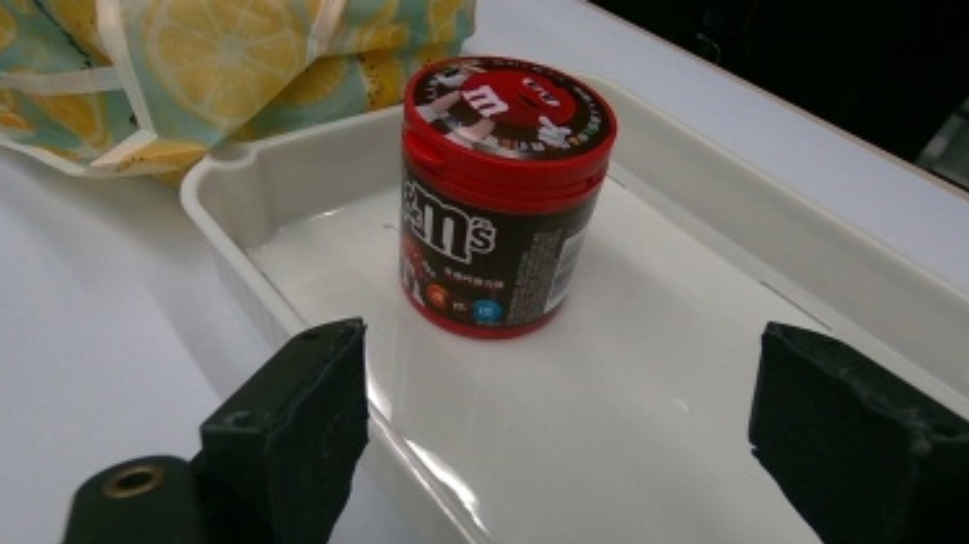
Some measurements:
What's the overall length of the tub? Roughly is fine. Reply in plain English. -> Lengthwise, the tub comes in at around 4 inches.
Before I do anything, I need to know how wide the tub is. Roughly is fine. Reply in plain English. -> The real-world width of the tub is close to 2 inches.
Estimate how far from the lens the tub is. Roughly is fine. Reply in plain English. -> The picture puts the tub at a depth of 6 inches.
